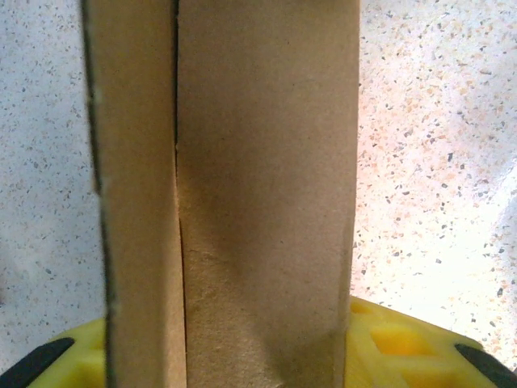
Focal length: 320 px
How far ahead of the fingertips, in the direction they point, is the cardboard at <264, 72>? 0.6 cm
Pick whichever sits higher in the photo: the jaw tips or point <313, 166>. point <313, 166>
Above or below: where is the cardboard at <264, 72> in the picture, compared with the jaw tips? above
